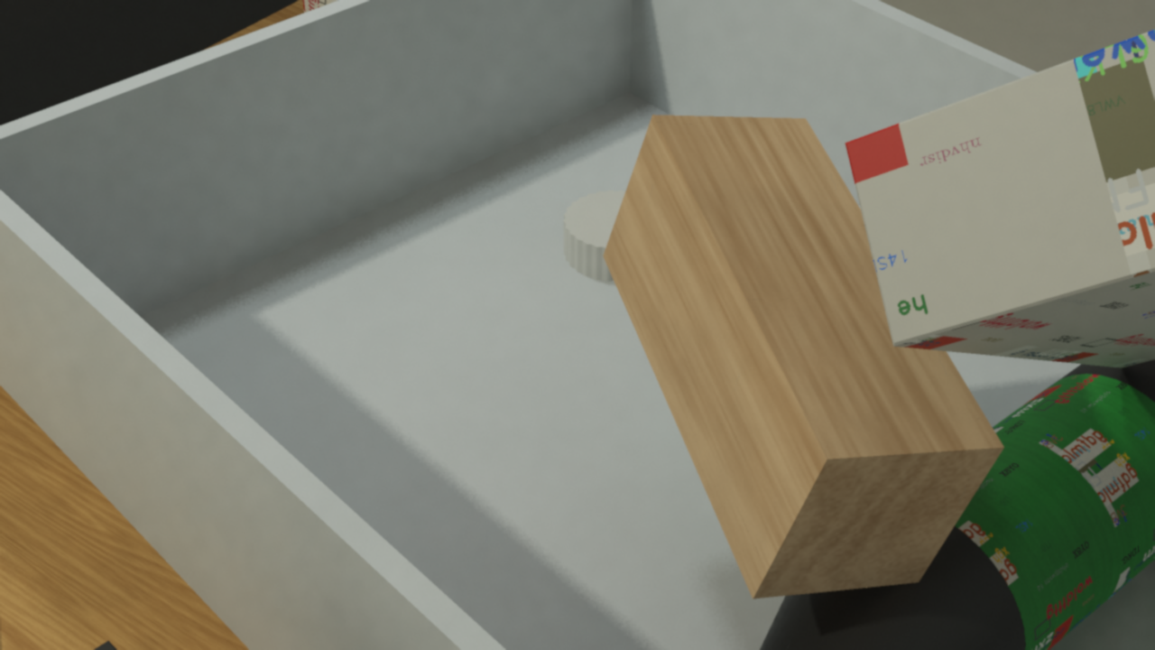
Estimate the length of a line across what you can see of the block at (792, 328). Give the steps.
Physical size ≈ 17.9 cm
Opposite edges: (700, 115), (904, 583)
Apparent size = sqrt((904 - 700)^2 + (583 - 115)^2) = 511 px
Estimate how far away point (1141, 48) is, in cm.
42.3
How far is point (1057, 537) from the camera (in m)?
0.577
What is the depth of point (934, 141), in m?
0.454
